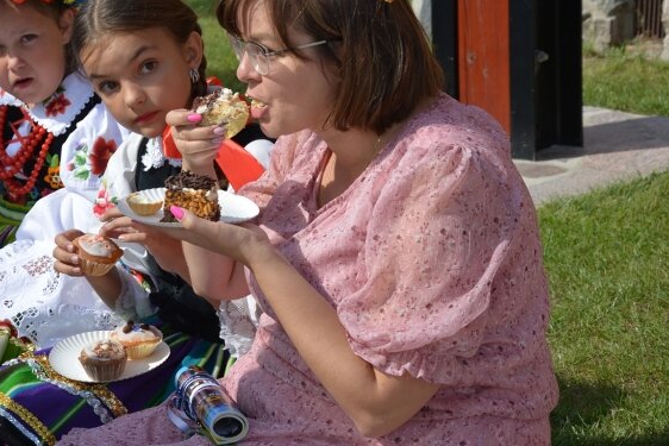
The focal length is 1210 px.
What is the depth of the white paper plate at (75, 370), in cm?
261.1
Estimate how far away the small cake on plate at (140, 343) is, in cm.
261.7
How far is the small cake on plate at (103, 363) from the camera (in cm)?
252.7
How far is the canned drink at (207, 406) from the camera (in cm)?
218.0
